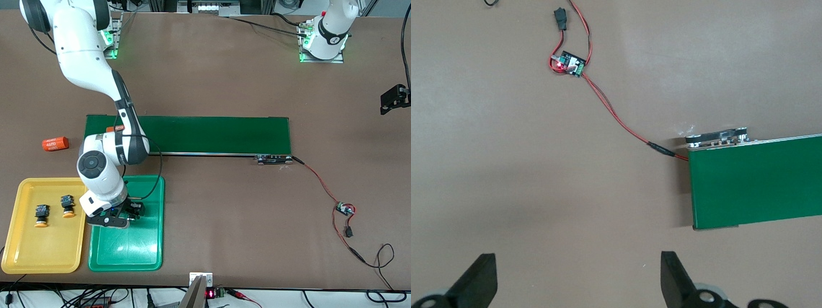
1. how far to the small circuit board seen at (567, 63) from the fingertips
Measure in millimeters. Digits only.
441
